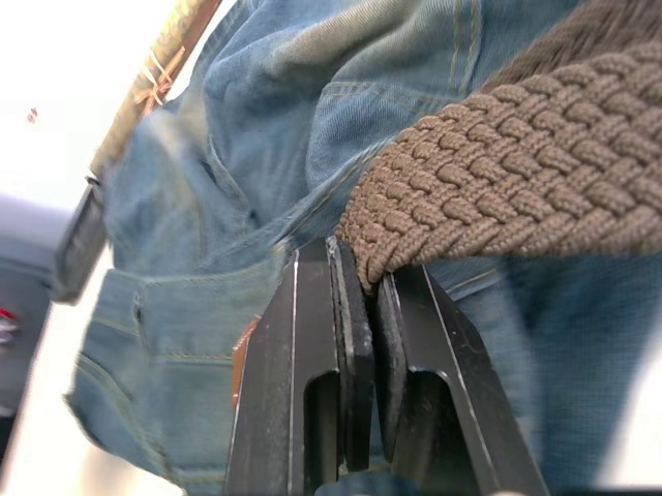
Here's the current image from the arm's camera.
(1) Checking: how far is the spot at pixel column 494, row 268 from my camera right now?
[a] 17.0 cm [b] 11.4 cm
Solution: b
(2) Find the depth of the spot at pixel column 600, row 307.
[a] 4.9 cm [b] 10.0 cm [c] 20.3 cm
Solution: b
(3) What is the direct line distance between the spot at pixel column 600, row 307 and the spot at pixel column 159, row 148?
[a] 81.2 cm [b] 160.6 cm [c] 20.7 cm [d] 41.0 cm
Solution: d
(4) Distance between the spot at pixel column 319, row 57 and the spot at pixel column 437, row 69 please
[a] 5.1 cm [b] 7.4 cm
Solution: b
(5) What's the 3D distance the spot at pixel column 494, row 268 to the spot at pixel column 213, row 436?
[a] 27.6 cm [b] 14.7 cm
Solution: b
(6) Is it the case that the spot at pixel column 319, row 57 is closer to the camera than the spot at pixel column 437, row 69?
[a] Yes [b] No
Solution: b
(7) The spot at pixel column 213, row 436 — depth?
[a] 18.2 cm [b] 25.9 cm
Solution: a
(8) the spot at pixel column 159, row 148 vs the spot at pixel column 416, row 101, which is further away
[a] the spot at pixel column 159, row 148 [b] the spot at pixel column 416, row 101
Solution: a
